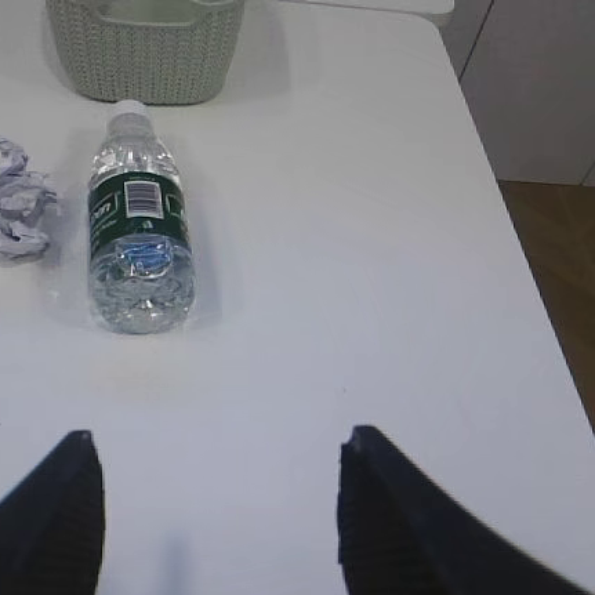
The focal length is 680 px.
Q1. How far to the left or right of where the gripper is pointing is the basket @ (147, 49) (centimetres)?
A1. 4.4 cm left

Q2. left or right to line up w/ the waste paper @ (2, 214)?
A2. Left

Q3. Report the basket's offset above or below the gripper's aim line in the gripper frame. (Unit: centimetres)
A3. 3.8 cm up

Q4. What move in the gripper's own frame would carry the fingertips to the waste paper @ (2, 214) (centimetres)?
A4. 12.4 cm left / 4.6 cm down / 29.8 cm forward

